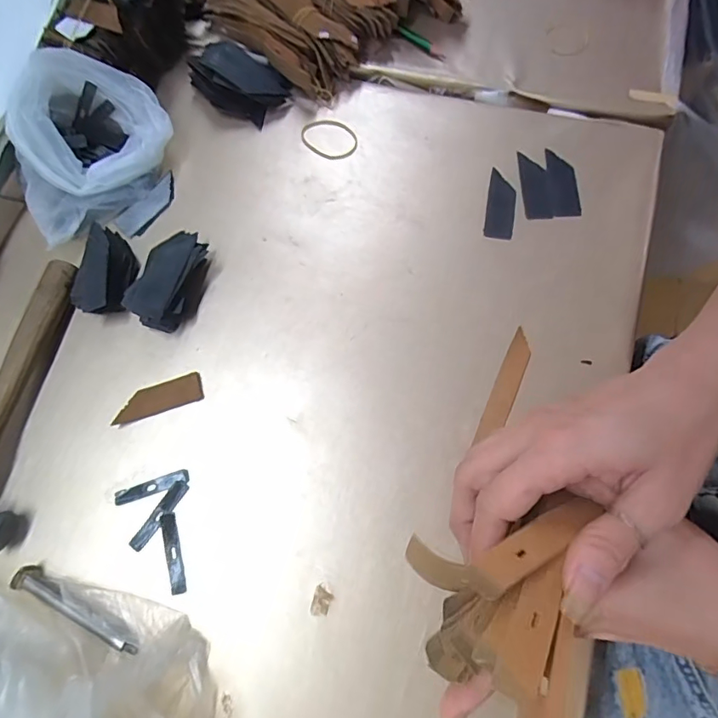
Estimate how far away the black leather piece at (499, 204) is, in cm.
40.8
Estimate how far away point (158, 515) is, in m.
0.339
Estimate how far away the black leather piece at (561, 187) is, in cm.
41.2
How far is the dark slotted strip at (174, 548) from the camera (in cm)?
33.5
